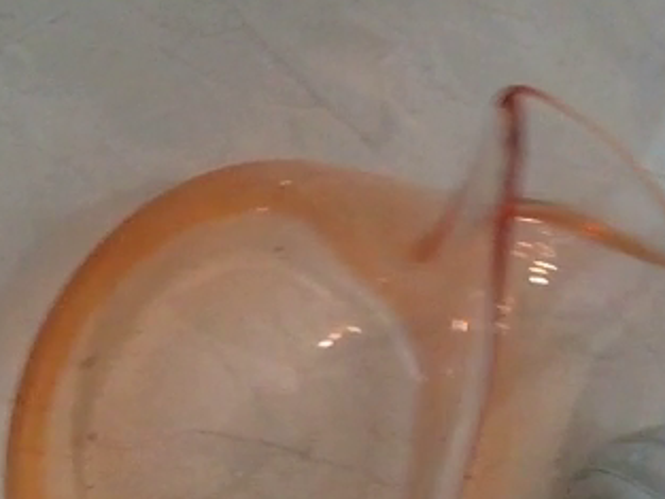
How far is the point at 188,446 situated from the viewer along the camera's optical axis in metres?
0.153

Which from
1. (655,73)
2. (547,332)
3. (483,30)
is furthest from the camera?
(655,73)

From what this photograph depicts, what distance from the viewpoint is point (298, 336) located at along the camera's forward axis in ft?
0.556

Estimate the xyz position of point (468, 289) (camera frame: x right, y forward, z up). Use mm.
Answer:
(34, 206, -10)

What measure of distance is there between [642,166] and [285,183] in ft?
0.415

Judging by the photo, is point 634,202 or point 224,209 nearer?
point 224,209

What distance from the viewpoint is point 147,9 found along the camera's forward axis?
15.2 centimetres

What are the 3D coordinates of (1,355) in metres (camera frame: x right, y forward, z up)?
(-0.053, 0.134, -0.017)

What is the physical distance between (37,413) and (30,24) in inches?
2.49

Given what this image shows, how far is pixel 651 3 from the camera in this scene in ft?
0.815

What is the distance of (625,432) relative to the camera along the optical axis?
243mm

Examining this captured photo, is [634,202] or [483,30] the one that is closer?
[483,30]

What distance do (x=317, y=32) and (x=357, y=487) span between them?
9.6 centimetres

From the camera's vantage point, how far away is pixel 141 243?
150 millimetres

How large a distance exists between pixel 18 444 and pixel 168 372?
2.9 cm

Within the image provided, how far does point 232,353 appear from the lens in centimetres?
16.0

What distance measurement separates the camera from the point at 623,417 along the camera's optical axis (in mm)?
243

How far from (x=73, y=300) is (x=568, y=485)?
0.152m

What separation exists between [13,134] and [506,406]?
13.8cm

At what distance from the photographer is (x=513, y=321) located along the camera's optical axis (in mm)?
218

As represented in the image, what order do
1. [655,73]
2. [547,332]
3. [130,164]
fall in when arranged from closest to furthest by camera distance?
[130,164], [547,332], [655,73]

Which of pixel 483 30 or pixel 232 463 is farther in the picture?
pixel 483 30

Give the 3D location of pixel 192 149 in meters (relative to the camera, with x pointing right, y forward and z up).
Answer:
(-0.026, 0.157, 0.018)
